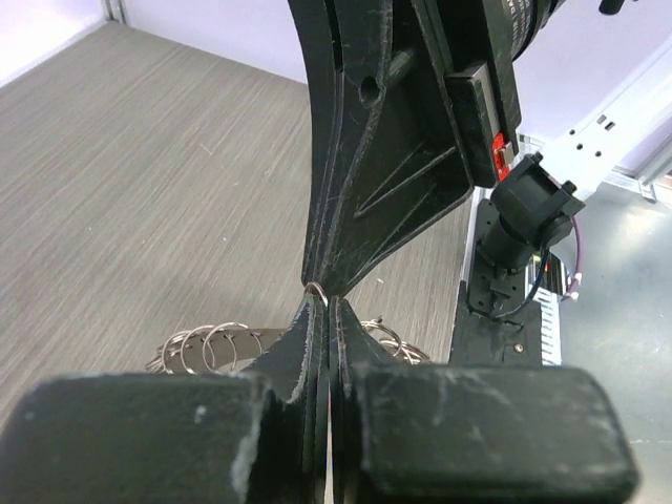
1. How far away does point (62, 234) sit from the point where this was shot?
About 18.1 inches.
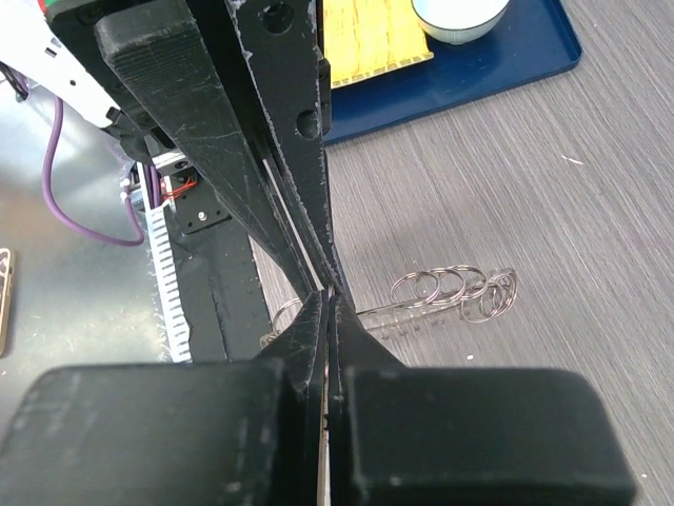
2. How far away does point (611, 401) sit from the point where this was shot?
About 14.8 inches.
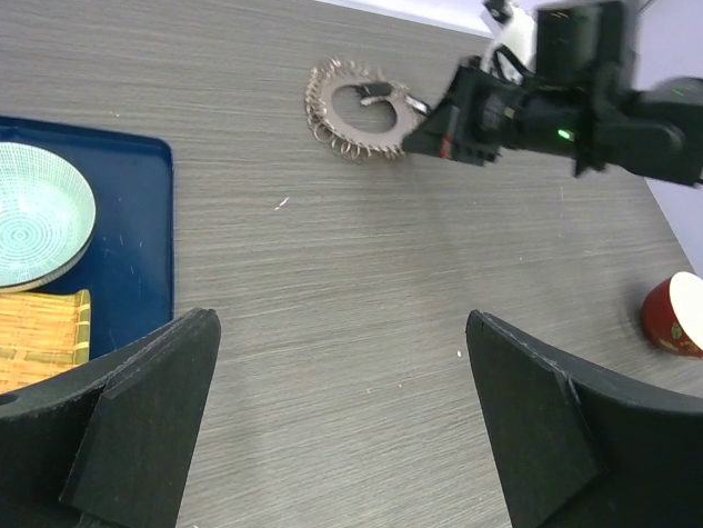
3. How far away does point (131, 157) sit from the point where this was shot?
About 15.6 inches.
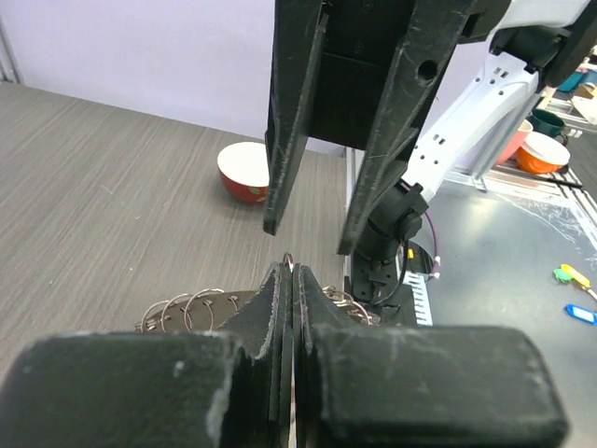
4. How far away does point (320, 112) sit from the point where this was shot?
About 7.6 inches.
